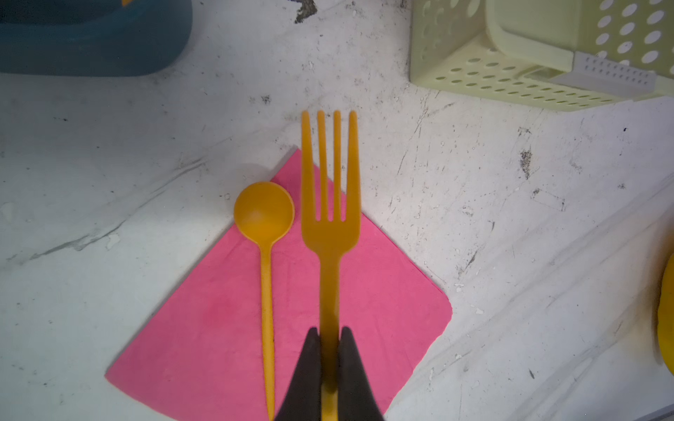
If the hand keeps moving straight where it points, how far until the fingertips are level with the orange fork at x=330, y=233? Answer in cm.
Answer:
about 1.4 centimetres
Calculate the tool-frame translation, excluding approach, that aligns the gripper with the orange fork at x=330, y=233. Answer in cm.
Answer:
right: 0.1 centimetres; up: 4.0 centimetres
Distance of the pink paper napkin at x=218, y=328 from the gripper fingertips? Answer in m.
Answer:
about 0.120 metres
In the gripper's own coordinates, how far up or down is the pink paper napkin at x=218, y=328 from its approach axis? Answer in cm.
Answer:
down: 6.5 centimetres
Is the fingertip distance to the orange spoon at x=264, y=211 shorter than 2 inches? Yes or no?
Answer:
no
